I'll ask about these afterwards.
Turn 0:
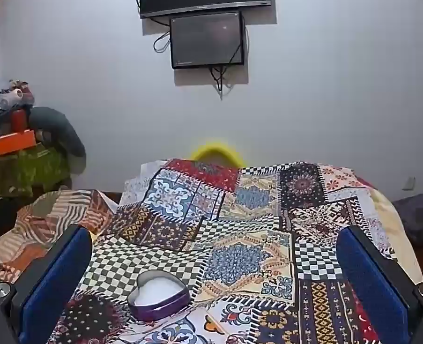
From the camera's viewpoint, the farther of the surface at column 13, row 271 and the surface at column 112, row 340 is the surface at column 13, row 271.
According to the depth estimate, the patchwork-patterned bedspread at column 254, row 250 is 56.2 cm from the camera.
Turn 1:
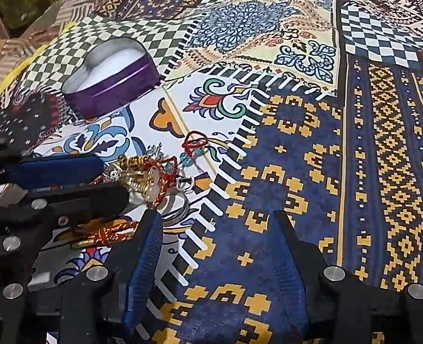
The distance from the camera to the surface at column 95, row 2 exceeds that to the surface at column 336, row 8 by 53.9 cm.
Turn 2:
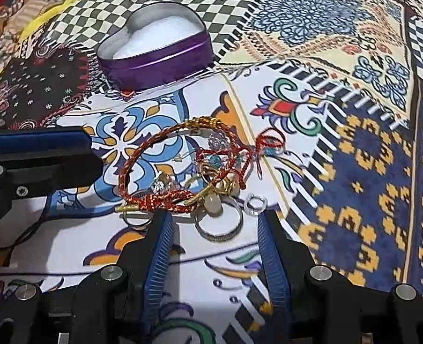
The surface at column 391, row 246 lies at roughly 12.0 cm from the camera.
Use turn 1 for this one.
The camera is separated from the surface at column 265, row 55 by 22.2 cm.
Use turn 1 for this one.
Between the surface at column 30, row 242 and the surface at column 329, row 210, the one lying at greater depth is the surface at column 329, row 210.
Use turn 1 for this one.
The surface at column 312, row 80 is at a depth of 21.0 cm.
